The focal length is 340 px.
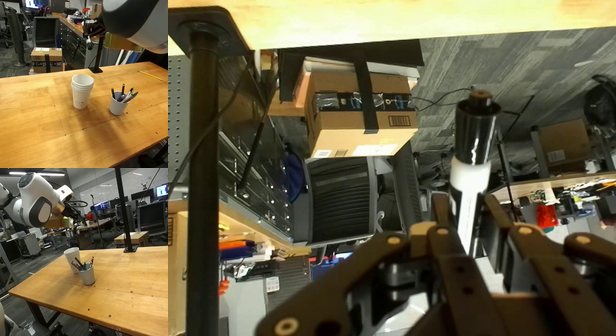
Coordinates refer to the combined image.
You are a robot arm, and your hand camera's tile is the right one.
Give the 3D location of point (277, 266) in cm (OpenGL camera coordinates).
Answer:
(-83.1, -72.1, -252.2)

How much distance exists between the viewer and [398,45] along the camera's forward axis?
1255 mm

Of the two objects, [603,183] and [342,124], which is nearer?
[342,124]

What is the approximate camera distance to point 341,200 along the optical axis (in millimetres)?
2129

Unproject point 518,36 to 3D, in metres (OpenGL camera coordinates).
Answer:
(0.741, 0.772, -1.991)

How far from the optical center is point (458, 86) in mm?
2465

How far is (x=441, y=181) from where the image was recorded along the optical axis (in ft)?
15.14

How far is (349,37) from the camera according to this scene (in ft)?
1.51

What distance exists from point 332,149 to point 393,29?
79.7cm

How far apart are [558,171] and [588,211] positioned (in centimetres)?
130.8

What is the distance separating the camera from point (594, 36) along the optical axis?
210.4 centimetres

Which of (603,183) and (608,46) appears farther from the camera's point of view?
(603,183)

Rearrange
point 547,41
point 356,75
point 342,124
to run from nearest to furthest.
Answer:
point 342,124 → point 356,75 → point 547,41

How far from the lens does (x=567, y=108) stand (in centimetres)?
319.2

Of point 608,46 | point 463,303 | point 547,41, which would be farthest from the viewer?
point 608,46

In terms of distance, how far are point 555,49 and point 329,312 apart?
248.5 cm

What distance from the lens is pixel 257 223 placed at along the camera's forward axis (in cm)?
151.1

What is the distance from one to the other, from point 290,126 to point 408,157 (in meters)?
0.93

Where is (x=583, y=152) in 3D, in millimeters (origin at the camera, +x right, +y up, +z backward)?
(1984, 158, -3494)

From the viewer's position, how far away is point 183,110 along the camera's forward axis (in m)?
1.03

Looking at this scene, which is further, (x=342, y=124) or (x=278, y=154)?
(x=278, y=154)

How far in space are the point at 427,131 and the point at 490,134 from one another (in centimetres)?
315.3

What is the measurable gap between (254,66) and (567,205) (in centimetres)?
375.7
